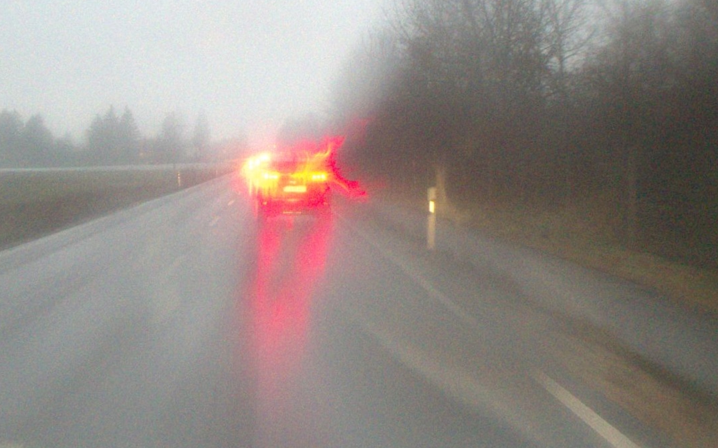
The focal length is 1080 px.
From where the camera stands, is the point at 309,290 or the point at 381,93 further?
the point at 381,93

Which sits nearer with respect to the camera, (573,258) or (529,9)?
(573,258)

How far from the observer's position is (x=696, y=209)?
81.0 ft

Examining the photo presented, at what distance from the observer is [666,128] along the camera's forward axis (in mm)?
22006

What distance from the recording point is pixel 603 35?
25.2 m

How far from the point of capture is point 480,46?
174 ft

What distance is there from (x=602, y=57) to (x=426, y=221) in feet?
26.2

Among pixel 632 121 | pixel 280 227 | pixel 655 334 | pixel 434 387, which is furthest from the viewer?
pixel 280 227

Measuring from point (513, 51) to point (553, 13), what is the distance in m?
4.14

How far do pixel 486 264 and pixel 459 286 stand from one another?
8.44ft

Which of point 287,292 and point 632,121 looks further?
point 287,292

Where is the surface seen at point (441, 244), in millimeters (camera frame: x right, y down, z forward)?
(1461, 350, 19394)

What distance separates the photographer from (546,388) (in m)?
7.70

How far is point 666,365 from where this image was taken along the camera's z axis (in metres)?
9.12

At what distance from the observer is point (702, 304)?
13.9 meters

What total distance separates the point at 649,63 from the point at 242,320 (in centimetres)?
1449

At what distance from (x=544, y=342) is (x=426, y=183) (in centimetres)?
970

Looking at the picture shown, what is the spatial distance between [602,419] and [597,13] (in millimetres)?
28449

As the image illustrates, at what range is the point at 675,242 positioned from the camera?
825 inches

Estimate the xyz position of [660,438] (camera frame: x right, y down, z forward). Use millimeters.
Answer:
(1669, 1132, 6175)

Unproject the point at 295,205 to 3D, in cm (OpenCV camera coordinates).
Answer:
(-144, -41, 2441)

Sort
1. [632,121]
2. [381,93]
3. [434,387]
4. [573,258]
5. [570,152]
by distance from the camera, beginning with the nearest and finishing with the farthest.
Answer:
[434,387]
[573,258]
[632,121]
[570,152]
[381,93]

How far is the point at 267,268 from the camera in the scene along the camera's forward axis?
80.2 ft
